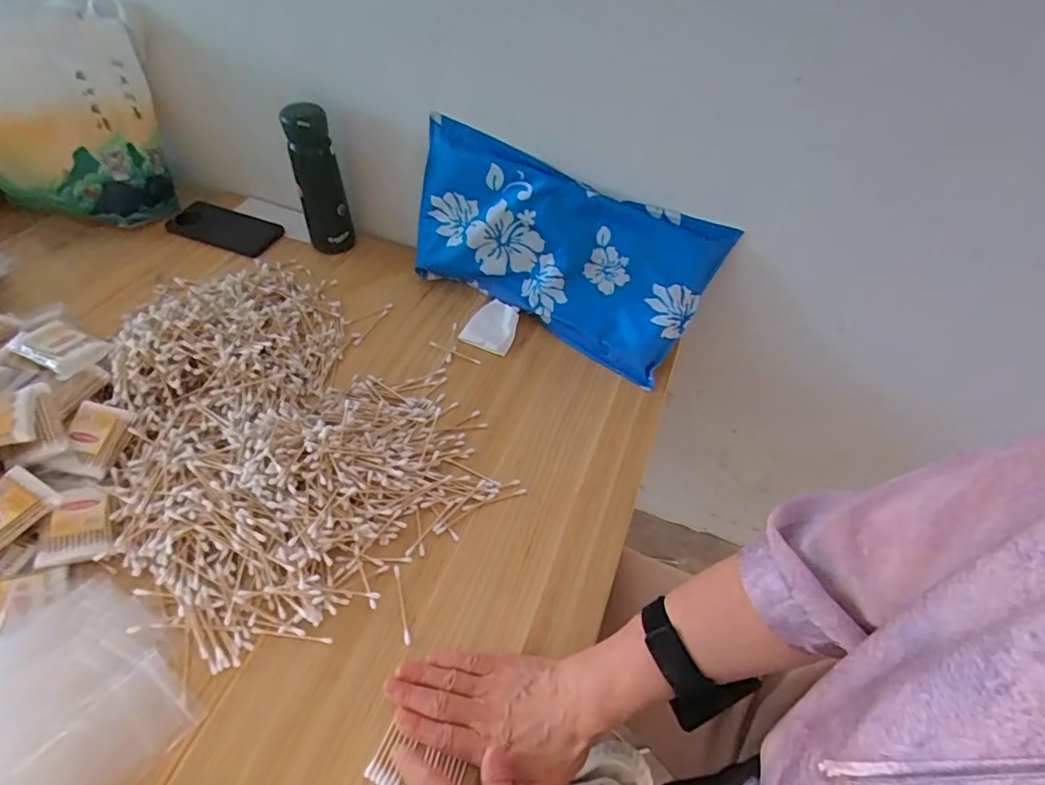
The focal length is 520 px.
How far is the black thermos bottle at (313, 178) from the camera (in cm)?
67.7
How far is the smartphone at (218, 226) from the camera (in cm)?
75.1
